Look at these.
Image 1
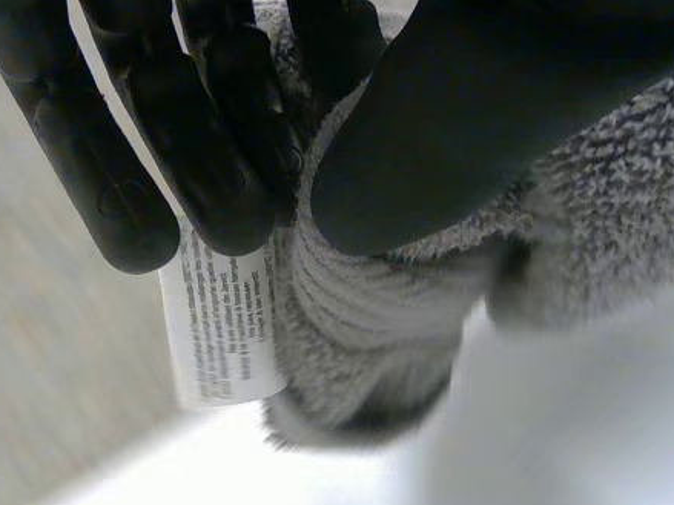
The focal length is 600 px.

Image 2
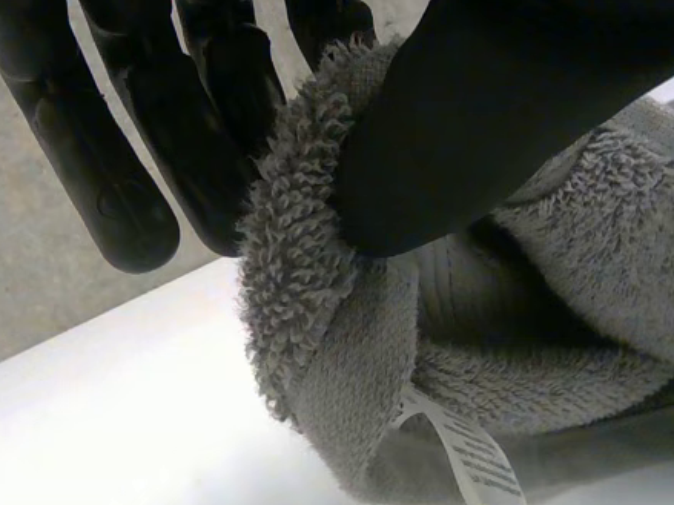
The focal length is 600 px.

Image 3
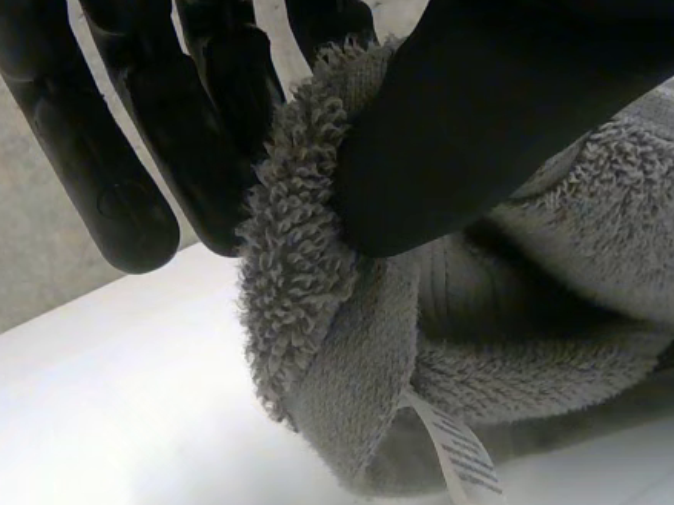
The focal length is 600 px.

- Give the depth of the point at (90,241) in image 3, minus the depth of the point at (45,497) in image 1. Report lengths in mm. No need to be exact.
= 90
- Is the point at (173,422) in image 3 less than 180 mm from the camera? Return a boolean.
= False
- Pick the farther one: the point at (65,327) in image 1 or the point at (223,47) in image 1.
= point at (65,327) in image 1
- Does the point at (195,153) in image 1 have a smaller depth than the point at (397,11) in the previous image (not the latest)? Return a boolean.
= True
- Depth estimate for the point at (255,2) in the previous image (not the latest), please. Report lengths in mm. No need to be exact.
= 636
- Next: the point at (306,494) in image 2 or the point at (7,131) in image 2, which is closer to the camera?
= point at (306,494) in image 2
